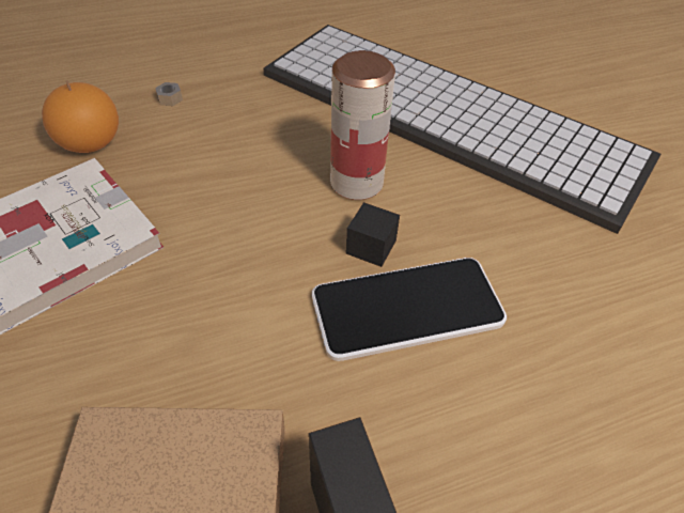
How far into the scene is the block seen at [372, 234], counting from the camera?
about 49.1 cm
How far into the scene is the phone seen at [405, 308], counting from the camera?
about 47.5 cm
How far into the scene is the nut seen at [169, 94], counting from the camera?
about 64.9 cm
How far into the scene is the spot at pixel [578, 461], counting from the camera?
about 40.5 cm
How far into the scene is the keyboard seen at [488, 130], counting from the camera?
about 61.8 cm
